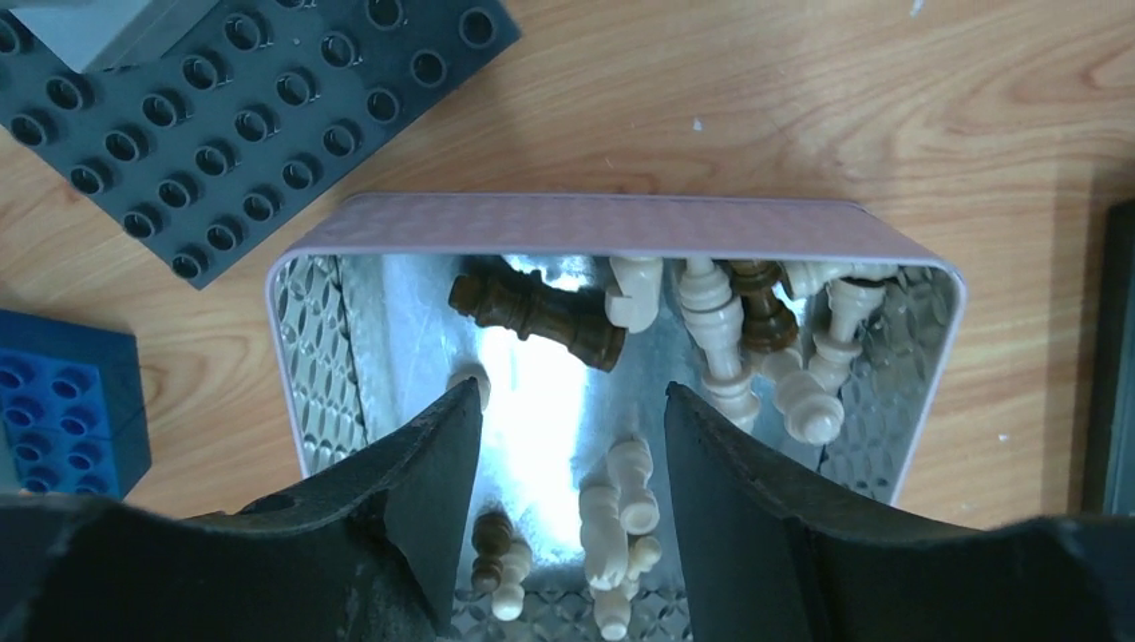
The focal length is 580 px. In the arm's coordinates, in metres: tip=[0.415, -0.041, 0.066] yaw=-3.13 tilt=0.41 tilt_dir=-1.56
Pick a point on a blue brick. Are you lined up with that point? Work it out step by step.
Blue brick: pixel (60, 401)
Spot straight below the gripper: (572, 330)
Error right in the image ≈ -0.167 m
Error up in the image ≈ -0.027 m
Image right, in the arm's axes = (cos(yaw), sin(yaw)) = (cos(-3.13), sin(-3.13)) = (-1.000, -0.012)
Image up, in the arm's axes = (-sin(yaw), cos(yaw)) = (0.012, -1.000)
Move = error right × image right + error up × image up = -0.167 × (-1.000, -0.012) + (-0.027) × (0.012, -1.000) = (0.167, 0.029) m
New position = tip + move = (0.415, -0.041) + (0.167, 0.029) = (0.582, -0.012) m
Length of the move = √(0.167² + 0.029²) = 0.169 m
Lined up (within 0.02 m)? 0.169 ≥ 0.02, so no
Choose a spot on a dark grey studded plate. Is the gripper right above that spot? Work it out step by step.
Dark grey studded plate: pixel (254, 109)
Spot straight below the gripper: (572, 330)
Error right in the image ≈ -0.084 m
Error up in the image ≈ 0.064 m
Image right, in the arm's axes = (cos(yaw), sin(yaw)) = (cos(-3.13), sin(-3.13)) = (-1.000, -0.012)
Image up, in the arm's axes = (-sin(yaw), cos(yaw)) = (0.012, -1.000)
Move = error right × image right + error up × image up = -0.084 × (-1.000, -0.012) + 0.064 × (0.012, -1.000) = (0.085, -0.063) m
New position = tip + move = (0.415, -0.041) + (0.085, -0.063) = (0.500, -0.104) m
Length of the move = √(0.085² + (-0.063)²) = 0.106 m
Lined up (within 0.02 m)? 0.106 ≥ 0.02, so no
